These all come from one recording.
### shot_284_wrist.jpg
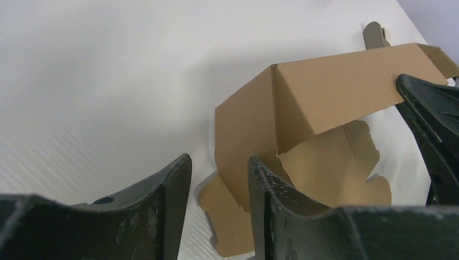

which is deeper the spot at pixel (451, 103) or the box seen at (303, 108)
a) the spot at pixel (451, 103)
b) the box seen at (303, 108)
a

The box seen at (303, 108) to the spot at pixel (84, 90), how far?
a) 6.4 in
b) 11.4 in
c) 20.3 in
a

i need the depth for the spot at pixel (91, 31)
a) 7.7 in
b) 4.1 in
a

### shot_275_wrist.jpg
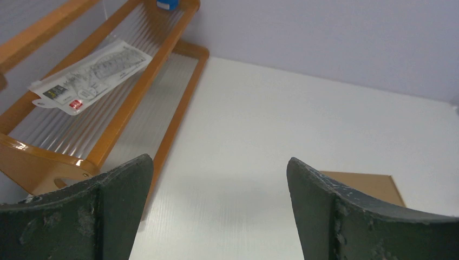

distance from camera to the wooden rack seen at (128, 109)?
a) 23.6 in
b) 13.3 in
b

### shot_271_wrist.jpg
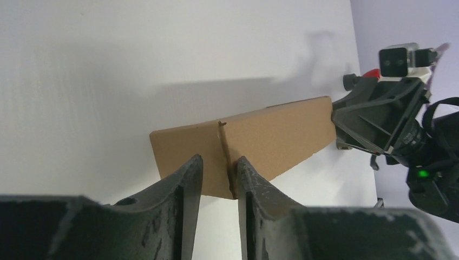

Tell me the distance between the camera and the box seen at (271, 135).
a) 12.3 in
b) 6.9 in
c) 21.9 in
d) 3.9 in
b

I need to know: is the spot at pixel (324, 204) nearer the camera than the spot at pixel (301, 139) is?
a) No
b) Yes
a

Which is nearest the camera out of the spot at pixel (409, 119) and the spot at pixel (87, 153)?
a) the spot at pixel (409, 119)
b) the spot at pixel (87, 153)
b

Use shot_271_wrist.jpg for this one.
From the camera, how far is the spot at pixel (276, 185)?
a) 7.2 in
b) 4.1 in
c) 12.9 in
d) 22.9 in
c

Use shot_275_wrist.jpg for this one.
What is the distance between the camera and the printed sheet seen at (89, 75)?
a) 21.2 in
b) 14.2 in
b

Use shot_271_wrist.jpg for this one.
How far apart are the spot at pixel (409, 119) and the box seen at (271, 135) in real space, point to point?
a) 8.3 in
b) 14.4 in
a

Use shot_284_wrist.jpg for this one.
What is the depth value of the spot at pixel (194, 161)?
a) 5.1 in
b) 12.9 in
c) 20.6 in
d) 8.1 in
d

